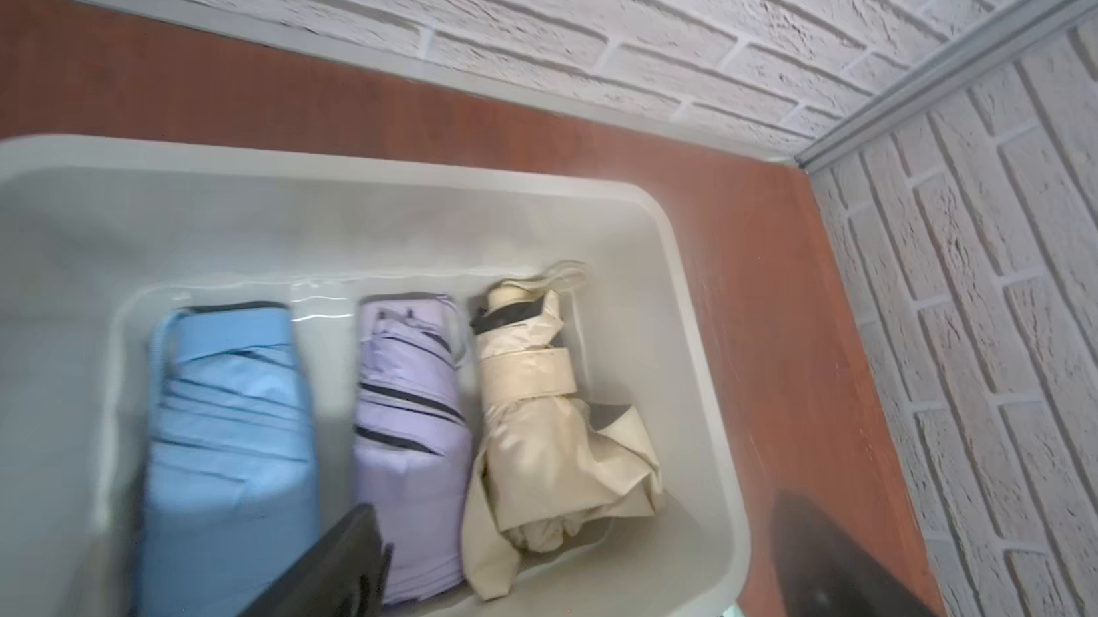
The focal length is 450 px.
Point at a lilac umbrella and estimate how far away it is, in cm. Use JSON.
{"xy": [405, 436], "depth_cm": 26.1}
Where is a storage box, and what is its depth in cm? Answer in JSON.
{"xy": [710, 401], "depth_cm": 24.6}
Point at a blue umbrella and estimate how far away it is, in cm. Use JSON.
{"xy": [231, 436], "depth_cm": 22.8}
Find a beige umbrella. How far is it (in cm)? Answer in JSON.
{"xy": [544, 436], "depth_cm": 27.5}
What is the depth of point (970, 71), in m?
0.53
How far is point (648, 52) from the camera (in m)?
0.47
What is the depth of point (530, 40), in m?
0.43
